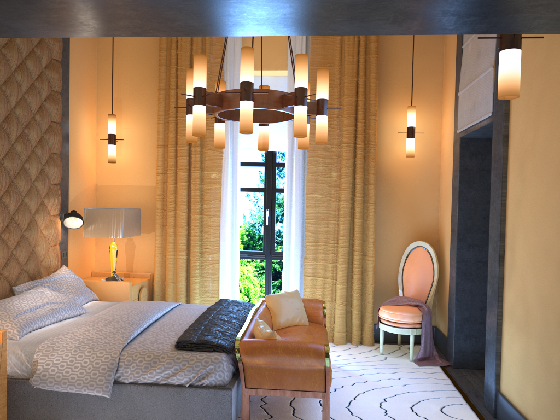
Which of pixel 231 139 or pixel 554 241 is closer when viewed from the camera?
pixel 554 241

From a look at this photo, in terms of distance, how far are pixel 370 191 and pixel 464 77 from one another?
1450 millimetres

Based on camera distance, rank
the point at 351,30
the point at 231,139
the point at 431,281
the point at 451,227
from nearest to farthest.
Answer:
the point at 351,30 < the point at 451,227 < the point at 431,281 < the point at 231,139

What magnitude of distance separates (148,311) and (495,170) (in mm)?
2912

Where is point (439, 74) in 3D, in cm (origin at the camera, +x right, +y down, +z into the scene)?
(173, -158, 527)

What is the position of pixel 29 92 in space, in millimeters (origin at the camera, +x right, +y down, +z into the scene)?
(-2154, -1100, 4165)

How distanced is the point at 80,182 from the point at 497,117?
163 inches

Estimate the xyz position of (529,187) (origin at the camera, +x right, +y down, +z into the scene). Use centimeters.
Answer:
(158, -21, 307)

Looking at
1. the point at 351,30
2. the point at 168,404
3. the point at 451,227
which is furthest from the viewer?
the point at 451,227

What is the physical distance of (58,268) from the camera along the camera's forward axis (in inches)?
184

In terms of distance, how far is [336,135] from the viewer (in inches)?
206

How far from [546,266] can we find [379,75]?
3.15 m

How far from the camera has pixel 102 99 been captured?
5.58 metres

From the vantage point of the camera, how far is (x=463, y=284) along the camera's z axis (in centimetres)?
453

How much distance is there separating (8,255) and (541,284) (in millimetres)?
3884

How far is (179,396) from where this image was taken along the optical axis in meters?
3.06

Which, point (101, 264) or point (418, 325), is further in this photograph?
point (101, 264)

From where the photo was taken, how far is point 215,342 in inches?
126

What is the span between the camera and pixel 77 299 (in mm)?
4317

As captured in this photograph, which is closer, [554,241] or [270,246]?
[554,241]

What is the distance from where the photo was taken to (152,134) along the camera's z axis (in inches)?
218

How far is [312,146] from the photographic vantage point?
207 inches

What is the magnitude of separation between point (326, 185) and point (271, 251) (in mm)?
1065
